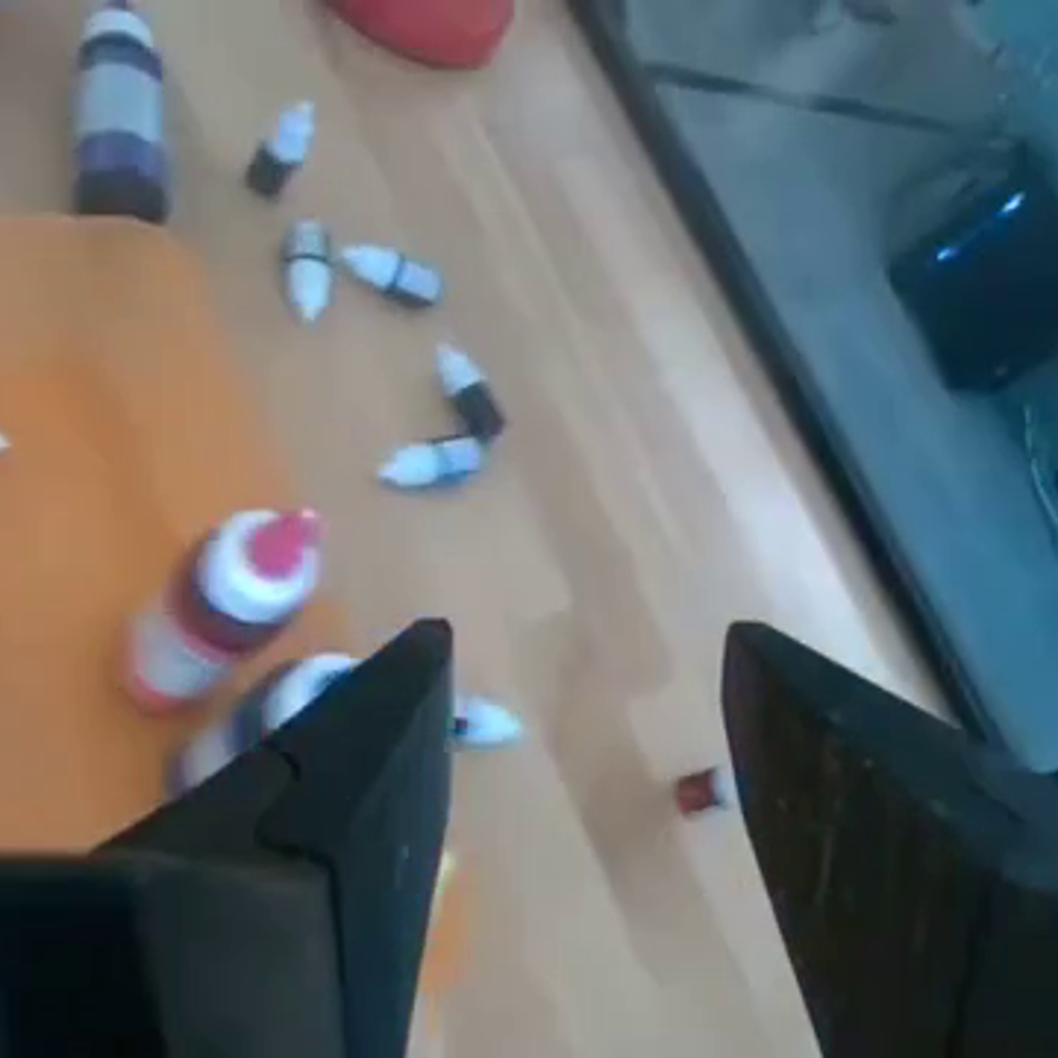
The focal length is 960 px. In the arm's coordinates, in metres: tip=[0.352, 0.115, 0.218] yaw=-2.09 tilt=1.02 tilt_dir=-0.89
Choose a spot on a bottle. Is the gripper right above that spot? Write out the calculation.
Bottle: pixel (245, 577)
Going straight down, the gripper lands at: (121, 949)
Error right in the picture ≈ -0.005 m (as if seen from straight overhead; perspective puts the point's pixel right of the landing spot)
Error up in the picture ≈ 0.078 m
Picture right, in the arm's axes = (cos(yaw), sin(yaw)) = (cos(-2.09), sin(-2.09)) = (-0.496, -0.868)
Picture up, in the arm's axes = (-sin(yaw), cos(yaw)) = (0.868, -0.496)
Move = error right × picture right + error up × picture up = -0.005 × (-0.496, -0.868) + 0.078 × (0.868, -0.496) = (0.070, -0.034) m
Target = tip + move = (0.352, 0.115) + (0.070, -0.034) = (0.422, 0.081) m
Length of the move = √(0.070² + (-0.034)²) = 0.078 m
Lined up (within 0.02 m)? 0.078 ≥ 0.02, so no
